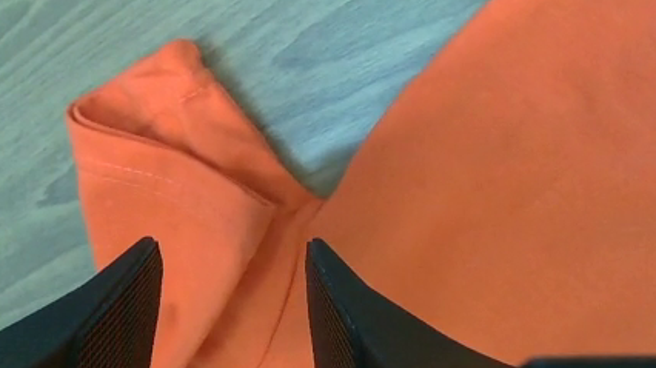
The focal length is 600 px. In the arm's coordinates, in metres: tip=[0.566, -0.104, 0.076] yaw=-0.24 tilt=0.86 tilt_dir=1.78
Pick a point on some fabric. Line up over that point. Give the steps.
Fabric: at (544, 199)
Going straight down, the gripper lands at: (305, 209)
Offset right in the image ≈ 0.069 m
Offset up in the image ≈ 0.009 m
Image right, in the arm's axes = (cos(yaw), sin(yaw)) = (cos(-0.24), sin(-0.24)) = (0.971, -0.238)
Image up, in the arm's axes = (-sin(yaw), cos(yaw)) = (0.238, 0.971)
Move = offset right · image right + offset up · image up = 0.069 · (0.971, -0.238) + 0.009 · (0.238, 0.971) = (0.069, -0.008) m
Goal = tip + move = (0.566, -0.104) + (0.069, -0.008) = (0.635, -0.112) m
Distance to move = √(0.069² + (-0.008)²) = 0.069 m
Lined up already (within 0.02 m)? 0.069 ≥ 0.02, so no
